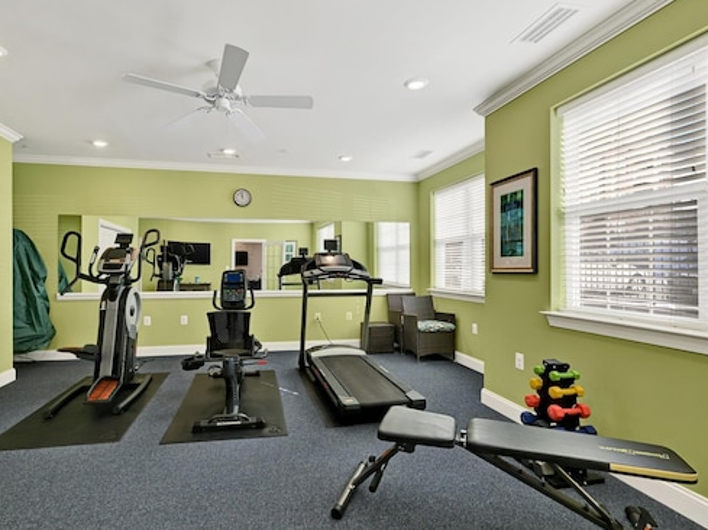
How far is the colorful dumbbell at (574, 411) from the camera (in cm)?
219.4
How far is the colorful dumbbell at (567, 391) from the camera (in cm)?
222.5
